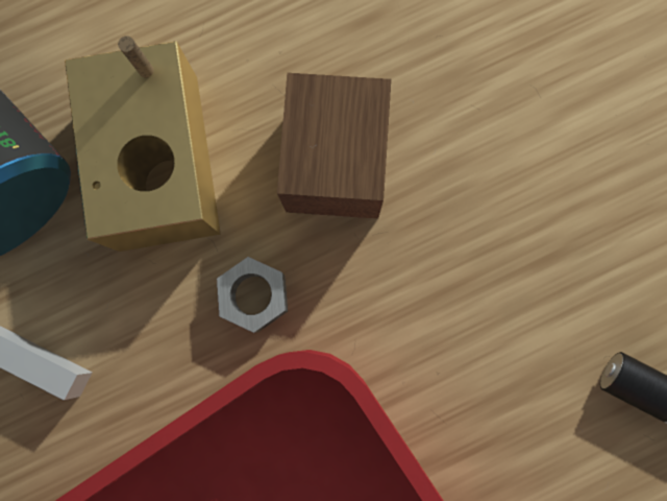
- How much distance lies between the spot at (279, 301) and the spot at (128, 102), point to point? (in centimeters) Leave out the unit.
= 12
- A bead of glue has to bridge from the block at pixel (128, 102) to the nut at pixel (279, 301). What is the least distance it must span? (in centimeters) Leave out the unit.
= 2
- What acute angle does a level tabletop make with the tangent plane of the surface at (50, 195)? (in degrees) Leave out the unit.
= 90
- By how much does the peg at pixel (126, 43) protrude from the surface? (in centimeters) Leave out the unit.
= 3
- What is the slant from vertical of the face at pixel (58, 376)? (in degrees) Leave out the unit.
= 90
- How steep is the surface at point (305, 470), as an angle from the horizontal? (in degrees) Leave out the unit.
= 0
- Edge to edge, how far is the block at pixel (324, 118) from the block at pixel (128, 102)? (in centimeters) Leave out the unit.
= 4
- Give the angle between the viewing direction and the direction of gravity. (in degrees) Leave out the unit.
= 7
